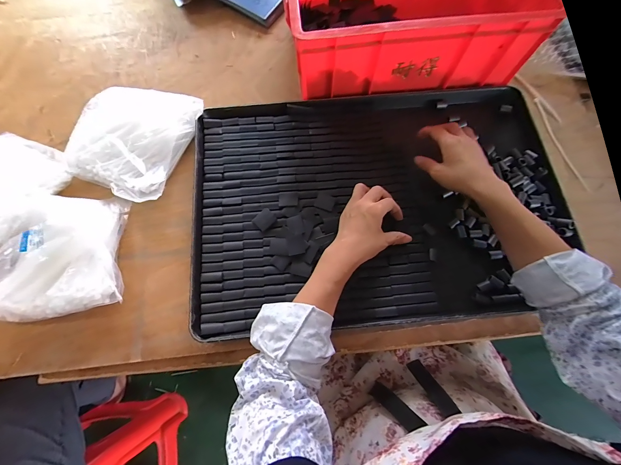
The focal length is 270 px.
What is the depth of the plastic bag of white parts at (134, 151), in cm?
47.3
